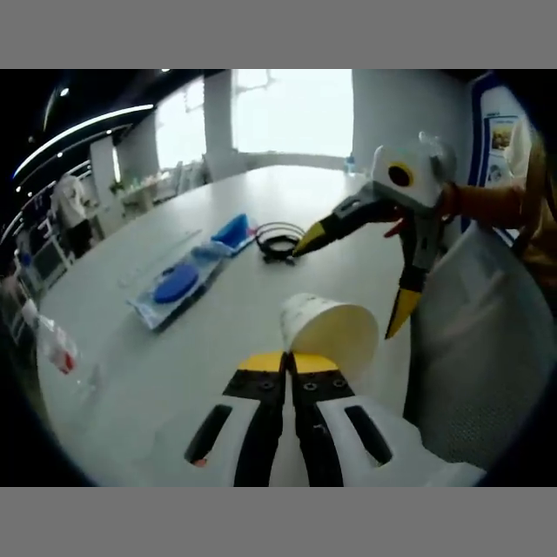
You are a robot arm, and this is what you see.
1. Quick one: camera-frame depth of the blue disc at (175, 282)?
305 mm.
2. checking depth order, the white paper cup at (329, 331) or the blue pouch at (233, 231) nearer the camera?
The white paper cup.
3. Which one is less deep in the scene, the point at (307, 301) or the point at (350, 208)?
The point at (307, 301).
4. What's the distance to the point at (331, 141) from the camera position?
1740 mm.
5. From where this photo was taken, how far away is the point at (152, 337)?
223 mm.
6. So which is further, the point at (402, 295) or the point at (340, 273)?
The point at (340, 273).
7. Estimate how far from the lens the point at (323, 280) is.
325 mm.
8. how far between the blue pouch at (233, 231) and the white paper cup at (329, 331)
375 mm.
